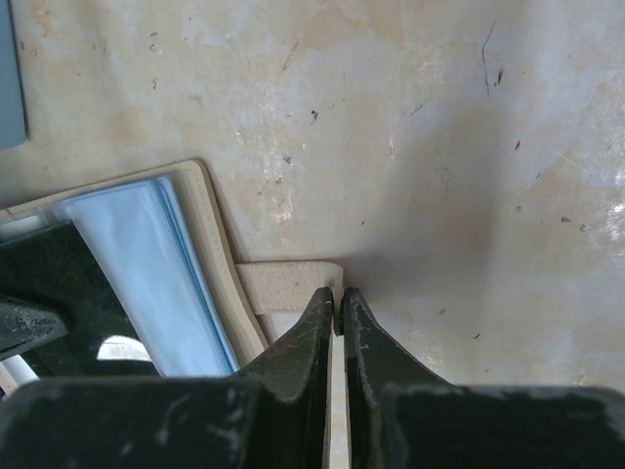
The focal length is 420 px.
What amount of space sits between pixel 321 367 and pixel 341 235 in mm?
69

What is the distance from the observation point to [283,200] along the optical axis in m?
0.148

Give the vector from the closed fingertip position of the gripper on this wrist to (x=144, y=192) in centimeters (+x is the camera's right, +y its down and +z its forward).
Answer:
(-7.1, -3.7, 1.2)

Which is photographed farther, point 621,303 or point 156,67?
point 156,67

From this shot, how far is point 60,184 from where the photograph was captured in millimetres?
193

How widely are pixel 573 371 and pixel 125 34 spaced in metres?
0.185

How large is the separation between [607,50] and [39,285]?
221 mm

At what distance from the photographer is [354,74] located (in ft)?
0.397

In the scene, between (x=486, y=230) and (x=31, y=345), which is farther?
(x=31, y=345)

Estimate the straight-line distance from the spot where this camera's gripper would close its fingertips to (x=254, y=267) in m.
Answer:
0.035

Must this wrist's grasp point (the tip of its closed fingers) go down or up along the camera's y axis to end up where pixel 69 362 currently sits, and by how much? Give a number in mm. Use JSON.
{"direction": "down", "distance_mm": 38}

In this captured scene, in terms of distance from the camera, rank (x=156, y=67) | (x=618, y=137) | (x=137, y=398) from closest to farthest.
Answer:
(x=137, y=398)
(x=618, y=137)
(x=156, y=67)

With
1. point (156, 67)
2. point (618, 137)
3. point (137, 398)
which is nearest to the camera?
point (137, 398)

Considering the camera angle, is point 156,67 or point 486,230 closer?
point 486,230

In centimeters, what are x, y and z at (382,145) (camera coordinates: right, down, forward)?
(2.1, -2.7, 12.5)

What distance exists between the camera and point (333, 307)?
126 millimetres

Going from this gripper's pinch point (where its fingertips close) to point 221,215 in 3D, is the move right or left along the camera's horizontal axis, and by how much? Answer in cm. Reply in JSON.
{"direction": "left", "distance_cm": 4.4}

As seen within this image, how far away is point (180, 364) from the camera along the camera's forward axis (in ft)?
0.616

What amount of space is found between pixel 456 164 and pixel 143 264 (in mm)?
125

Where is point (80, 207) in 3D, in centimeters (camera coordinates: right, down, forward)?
(-9.1, -1.1, 17.5)

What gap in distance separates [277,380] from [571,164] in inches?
3.63

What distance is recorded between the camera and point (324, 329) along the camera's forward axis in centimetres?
10.4

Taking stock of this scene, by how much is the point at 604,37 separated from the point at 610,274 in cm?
6.2

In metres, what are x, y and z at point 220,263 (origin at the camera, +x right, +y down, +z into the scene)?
(-0.034, 0.011, 0.162)

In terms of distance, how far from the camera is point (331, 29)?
0.119 metres

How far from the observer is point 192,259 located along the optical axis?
0.163 meters

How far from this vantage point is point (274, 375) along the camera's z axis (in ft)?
0.247
